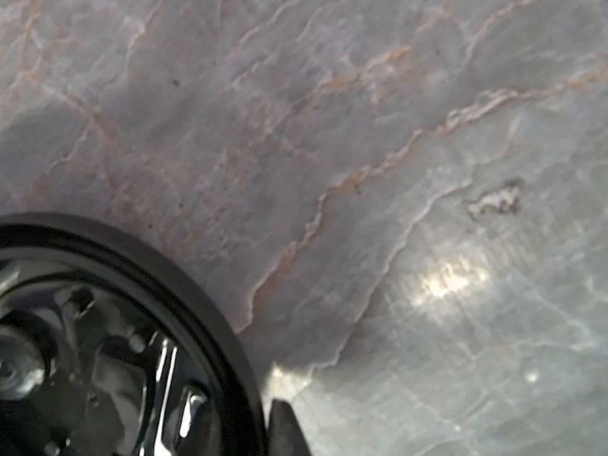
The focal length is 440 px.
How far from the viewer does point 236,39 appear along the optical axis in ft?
0.290

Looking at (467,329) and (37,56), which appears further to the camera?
(467,329)

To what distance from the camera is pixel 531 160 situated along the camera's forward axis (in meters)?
0.097

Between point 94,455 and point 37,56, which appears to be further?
point 94,455

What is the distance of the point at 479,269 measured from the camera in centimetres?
10.4

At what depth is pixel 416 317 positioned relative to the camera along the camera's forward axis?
0.354 feet

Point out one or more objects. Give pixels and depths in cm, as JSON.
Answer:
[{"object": "black lid", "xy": [47, 394], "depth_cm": 10.8}]

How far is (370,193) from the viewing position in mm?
99

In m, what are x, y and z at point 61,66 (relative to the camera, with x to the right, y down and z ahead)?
(-0.054, -0.034, 0.090)

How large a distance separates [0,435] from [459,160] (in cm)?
12.9

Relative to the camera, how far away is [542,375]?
4.41 inches

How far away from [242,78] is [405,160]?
0.038 meters

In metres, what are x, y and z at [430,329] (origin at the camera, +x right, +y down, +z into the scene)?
(0.028, 0.021, 0.109)

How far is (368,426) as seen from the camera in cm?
11.7

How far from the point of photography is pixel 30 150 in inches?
3.76

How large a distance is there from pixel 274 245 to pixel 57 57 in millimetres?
63

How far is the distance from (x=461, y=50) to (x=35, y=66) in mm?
91
